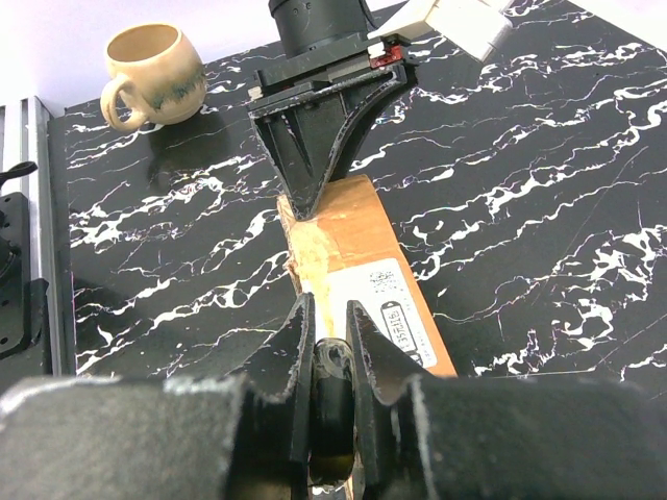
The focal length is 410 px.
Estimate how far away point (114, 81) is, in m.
0.417
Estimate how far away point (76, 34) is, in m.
0.533
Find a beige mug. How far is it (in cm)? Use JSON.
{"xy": [153, 63], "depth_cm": 41.8}
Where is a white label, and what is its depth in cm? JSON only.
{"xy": [376, 283], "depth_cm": 25.6}
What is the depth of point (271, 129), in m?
0.272
